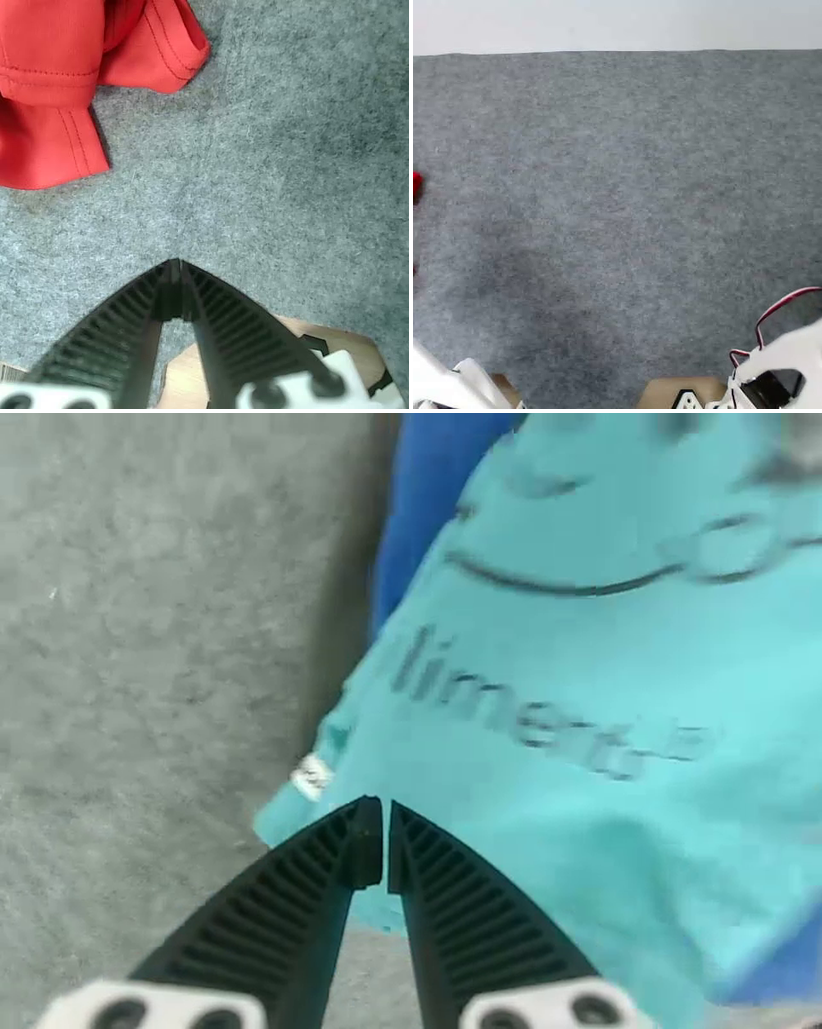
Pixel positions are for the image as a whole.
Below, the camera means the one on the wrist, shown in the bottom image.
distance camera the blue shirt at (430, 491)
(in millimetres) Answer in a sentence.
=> The distance from the camera to the blue shirt at (430, 491) is 157 millimetres.
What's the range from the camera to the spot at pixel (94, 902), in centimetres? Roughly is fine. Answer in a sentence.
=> Seen from the camera, the spot at pixel (94, 902) lies at a depth of 22 centimetres.
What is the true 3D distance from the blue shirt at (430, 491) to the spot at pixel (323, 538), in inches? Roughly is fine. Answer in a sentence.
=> The distance from the blue shirt at (430, 491) to the spot at pixel (323, 538) is 2 inches.
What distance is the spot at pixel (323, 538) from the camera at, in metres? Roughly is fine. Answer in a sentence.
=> From the viewpoint of this photo, the spot at pixel (323, 538) is 0.19 metres away.
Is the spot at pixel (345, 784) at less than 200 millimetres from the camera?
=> Yep.
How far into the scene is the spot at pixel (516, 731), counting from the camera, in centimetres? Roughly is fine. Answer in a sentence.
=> Relative to the camera, the spot at pixel (516, 731) sits at a depth of 17 centimetres.
